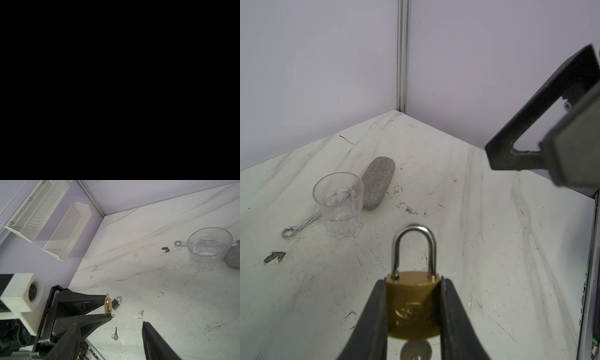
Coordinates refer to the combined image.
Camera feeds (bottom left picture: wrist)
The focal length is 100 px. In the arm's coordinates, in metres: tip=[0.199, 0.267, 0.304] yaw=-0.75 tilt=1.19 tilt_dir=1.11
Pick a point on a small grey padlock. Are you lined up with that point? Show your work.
Small grey padlock: at (116, 302)
Spot straight below the gripper: (169, 341)
Gap right in the picture: about -0.155 m
Gap up in the picture: about 0.130 m
Picture right, in the arm's axes = (cos(yaw), sin(yaw)) = (cos(-0.75), sin(-0.75)) = (0.732, -0.682)
Picture up, in the arm's axes = (-sin(yaw), cos(yaw)) = (0.682, 0.732)
Move = gap right * picture right + gap up * picture up = -0.155 * (0.732, -0.682) + 0.130 * (0.682, 0.732) = (-0.025, 0.201) m
Goal = tip + move = (0.199, 0.267) + (-0.025, 0.201) = (0.174, 0.468) m
Length of the move = sqrt((-0.025)^2 + 0.201^2) = 0.203 m
Lined up (within 0.02 m)? 0.203 >= 0.02, so no
